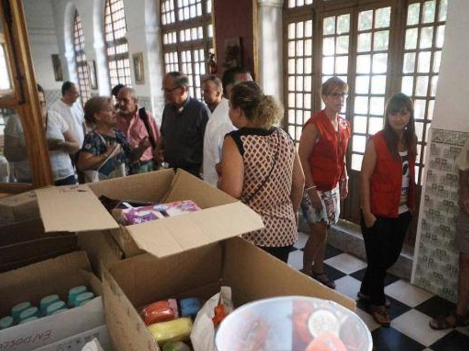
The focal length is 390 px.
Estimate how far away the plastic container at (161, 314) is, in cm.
121.6
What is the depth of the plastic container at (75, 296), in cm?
143.3
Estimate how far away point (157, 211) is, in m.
1.255
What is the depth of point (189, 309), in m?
1.287
